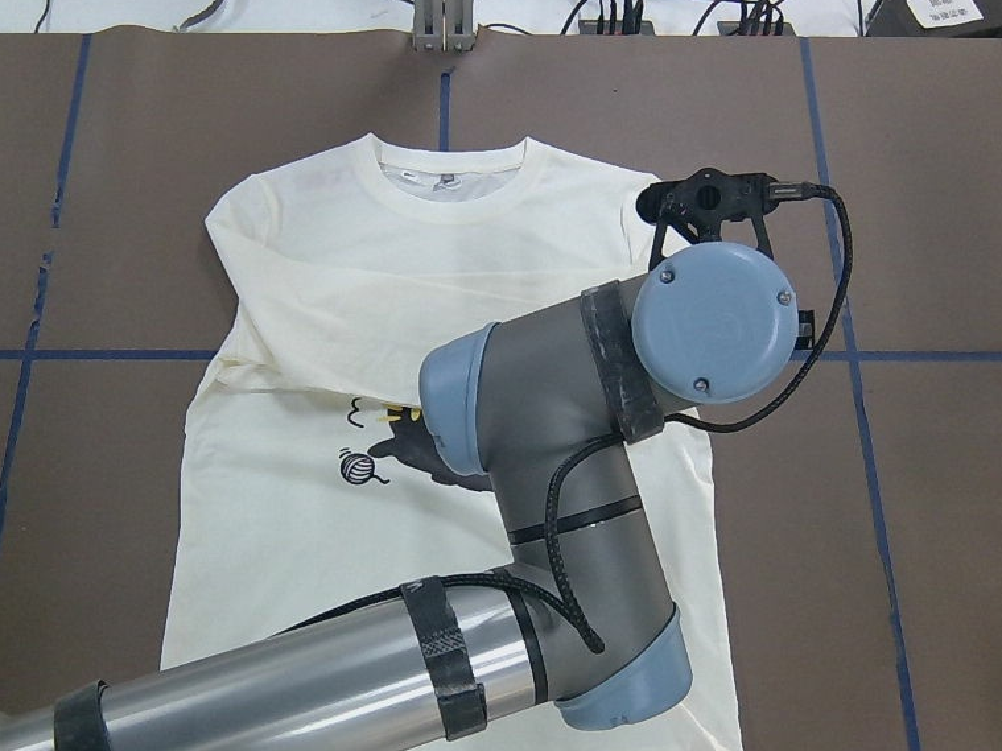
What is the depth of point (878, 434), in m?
0.875
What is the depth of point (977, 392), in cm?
89.3
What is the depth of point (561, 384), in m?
0.463
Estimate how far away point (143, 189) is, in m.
0.967
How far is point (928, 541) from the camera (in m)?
0.835
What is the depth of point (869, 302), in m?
0.928
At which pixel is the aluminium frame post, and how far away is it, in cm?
(442, 21), 98.9 cm
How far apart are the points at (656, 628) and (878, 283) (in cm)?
62.4
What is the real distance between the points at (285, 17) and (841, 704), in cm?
103.8
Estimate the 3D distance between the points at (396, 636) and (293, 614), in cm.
37.4
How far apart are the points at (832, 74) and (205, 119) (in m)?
0.692
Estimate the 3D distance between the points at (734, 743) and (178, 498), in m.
0.532
